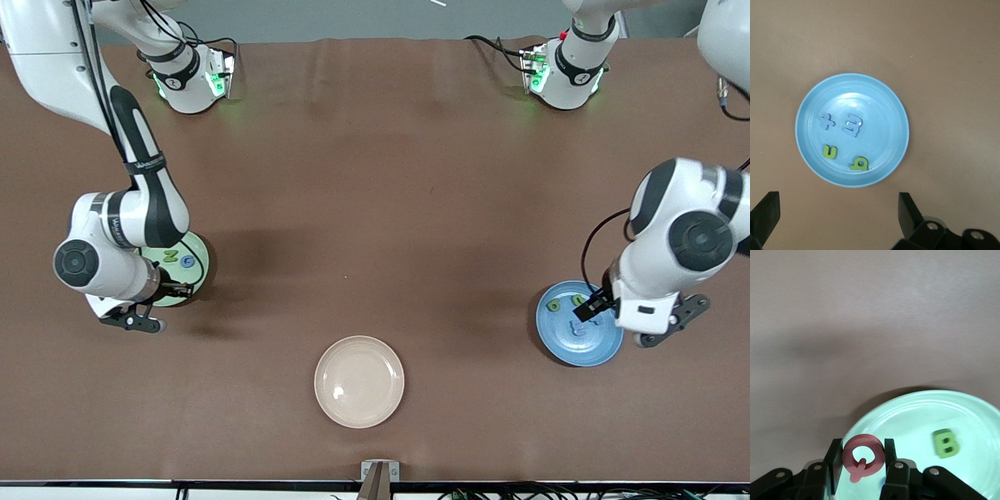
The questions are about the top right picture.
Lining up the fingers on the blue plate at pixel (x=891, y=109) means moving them 7.9 centimetres to the right and 7.6 centimetres up.
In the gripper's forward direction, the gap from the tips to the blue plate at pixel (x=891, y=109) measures 19.1 centimetres.
